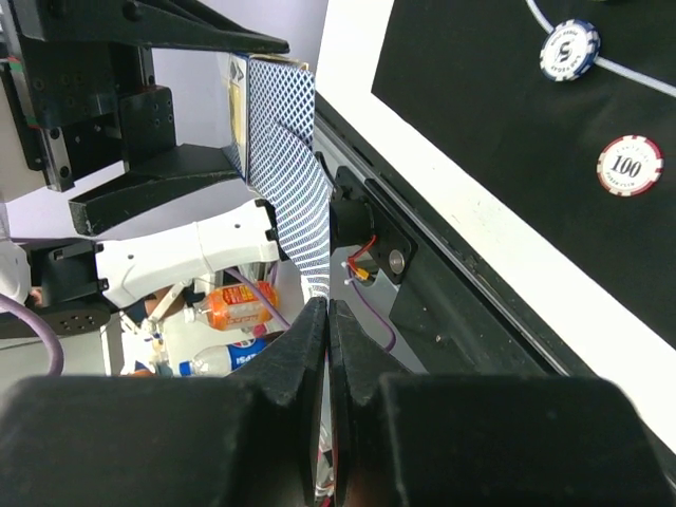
distance camera the point at <287, 173> 179 mm
What's the straight distance from the point at <311, 321> over to the point at <270, 283>? 855 mm
Between the point at <363, 70> and the point at <311, 321>, which is nearer the lens? the point at <311, 321>
